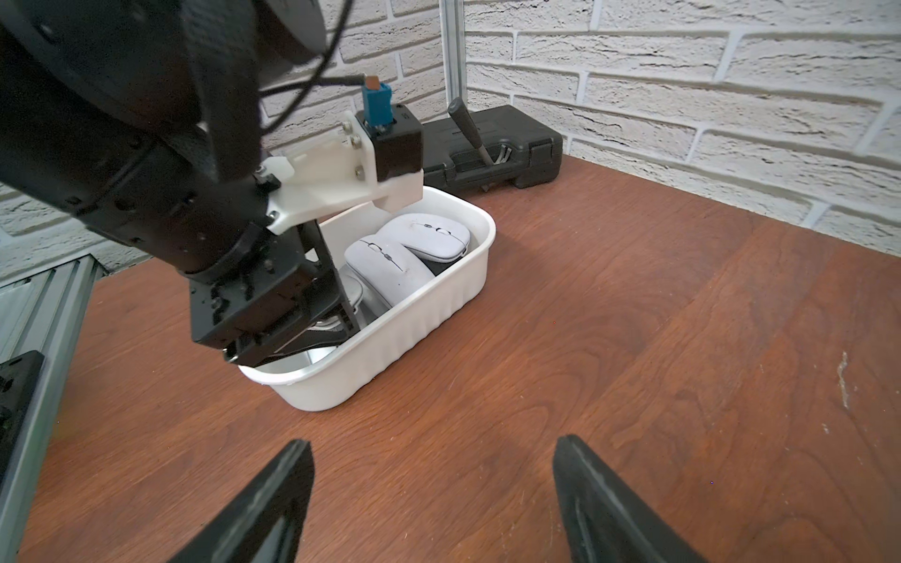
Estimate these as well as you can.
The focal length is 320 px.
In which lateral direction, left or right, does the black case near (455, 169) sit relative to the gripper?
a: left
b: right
b: right

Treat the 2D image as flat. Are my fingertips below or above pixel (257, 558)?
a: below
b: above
b: above

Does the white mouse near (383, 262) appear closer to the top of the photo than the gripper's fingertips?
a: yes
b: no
a: yes

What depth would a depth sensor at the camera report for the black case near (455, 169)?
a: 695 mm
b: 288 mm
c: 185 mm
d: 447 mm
d: 447 mm

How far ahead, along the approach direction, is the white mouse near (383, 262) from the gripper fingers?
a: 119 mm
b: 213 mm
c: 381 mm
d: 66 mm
b: 213 mm

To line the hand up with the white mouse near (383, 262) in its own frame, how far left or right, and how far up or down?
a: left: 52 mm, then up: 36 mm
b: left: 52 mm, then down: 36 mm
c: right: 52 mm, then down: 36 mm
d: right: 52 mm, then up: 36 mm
b: left: 52 mm, then down: 36 mm

